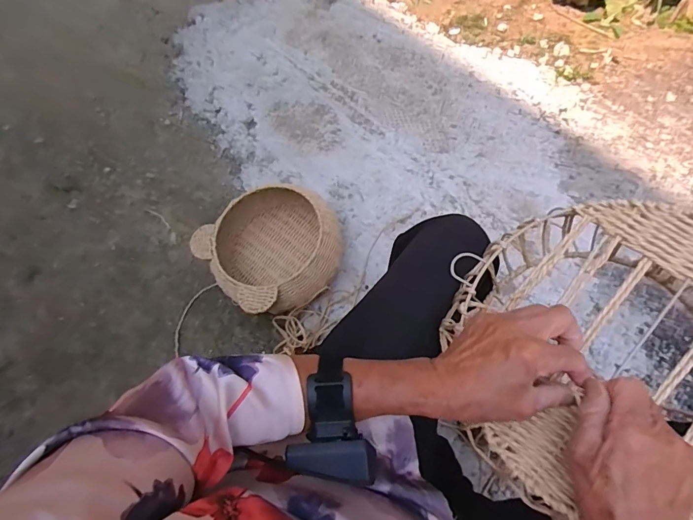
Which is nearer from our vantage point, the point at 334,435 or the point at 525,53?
the point at 334,435

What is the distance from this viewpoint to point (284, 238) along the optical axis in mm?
1002

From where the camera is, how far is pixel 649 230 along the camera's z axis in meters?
0.363

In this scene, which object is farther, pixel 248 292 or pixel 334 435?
pixel 248 292

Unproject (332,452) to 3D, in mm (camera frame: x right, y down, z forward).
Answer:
(-11, 151, 311)

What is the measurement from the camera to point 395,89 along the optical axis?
4.106 ft

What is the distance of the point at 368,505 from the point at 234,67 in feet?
4.415

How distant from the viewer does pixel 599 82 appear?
123.4cm

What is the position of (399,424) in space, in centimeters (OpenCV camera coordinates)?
(5.2, 15.9, 38.5)

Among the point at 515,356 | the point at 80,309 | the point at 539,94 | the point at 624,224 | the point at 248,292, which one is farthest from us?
the point at 539,94

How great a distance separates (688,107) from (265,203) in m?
1.274

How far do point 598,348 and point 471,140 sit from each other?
0.636 m

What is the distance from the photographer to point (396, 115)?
1.194 meters

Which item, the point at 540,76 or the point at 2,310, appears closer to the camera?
the point at 2,310

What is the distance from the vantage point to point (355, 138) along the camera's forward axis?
116.4 cm

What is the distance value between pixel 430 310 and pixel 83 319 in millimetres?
885

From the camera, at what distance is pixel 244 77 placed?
128.2 centimetres

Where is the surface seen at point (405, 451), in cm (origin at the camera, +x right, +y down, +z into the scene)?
(5.7, 18.4, 38.1)

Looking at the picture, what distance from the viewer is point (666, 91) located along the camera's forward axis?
1204mm

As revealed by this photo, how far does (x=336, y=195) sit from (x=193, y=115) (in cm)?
54.9

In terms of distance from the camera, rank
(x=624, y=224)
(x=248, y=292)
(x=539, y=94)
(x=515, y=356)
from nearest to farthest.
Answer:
(x=515, y=356), (x=624, y=224), (x=248, y=292), (x=539, y=94)

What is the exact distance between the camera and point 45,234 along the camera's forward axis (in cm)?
101.2

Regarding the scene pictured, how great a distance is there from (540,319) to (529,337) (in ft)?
0.075
